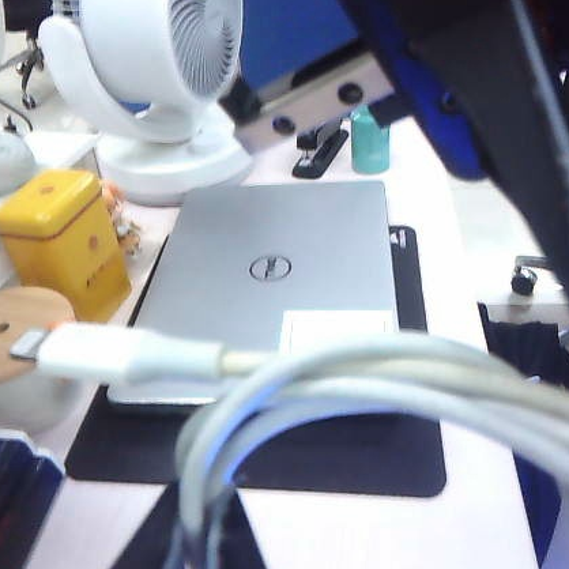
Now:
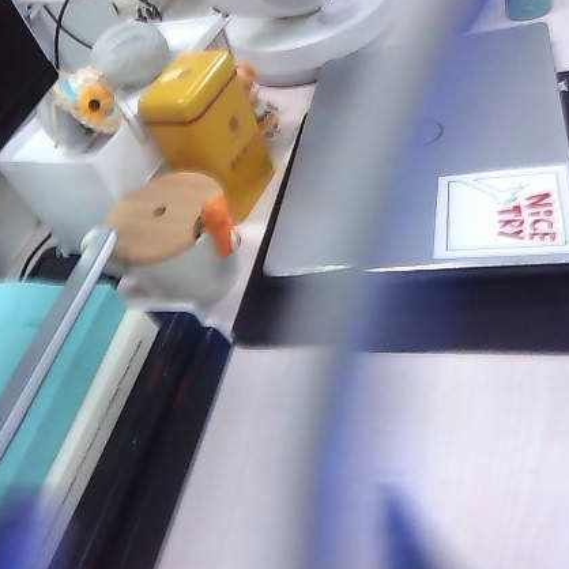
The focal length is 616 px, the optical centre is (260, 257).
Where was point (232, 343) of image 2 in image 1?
[64, 475]
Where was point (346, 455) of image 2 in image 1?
out of view
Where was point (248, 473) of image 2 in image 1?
out of view
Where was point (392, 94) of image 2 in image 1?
[249, 228]
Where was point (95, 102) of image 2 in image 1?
out of view
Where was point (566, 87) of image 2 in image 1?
[396, 240]
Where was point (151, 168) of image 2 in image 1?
out of view
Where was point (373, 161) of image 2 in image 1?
[226, 291]
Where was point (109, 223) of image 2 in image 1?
out of view
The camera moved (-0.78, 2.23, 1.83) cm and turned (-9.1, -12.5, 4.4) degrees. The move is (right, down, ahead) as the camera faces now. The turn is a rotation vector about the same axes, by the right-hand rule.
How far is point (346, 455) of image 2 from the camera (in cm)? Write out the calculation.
Same point in image 1: out of view, so can't triangulate
Depth ≈ 37.8 cm
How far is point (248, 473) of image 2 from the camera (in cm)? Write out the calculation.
Same point in image 1: out of view, so can't triangulate
Depth ≈ 39.0 cm
